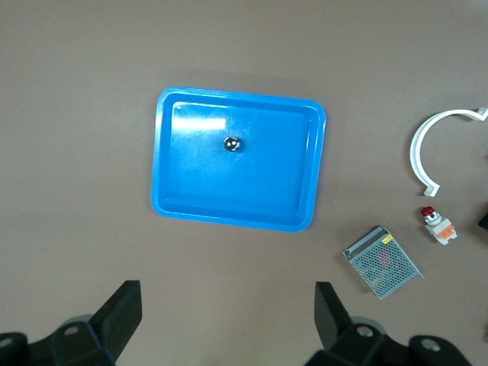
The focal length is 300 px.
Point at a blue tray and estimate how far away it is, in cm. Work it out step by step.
Position in the image: (238, 155)
Endpoints: (154, 149), (318, 168)
Size in the image = √((318 − 154)² + (168 − 149)²) = 165 px
True size ≈ 33.4 cm
Depth = focal length × true size ÷ size in the image = 300 × 33.4 ÷ 165 = 60.7 cm
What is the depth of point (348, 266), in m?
0.641
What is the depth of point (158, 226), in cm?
64.5
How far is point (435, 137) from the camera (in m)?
0.598
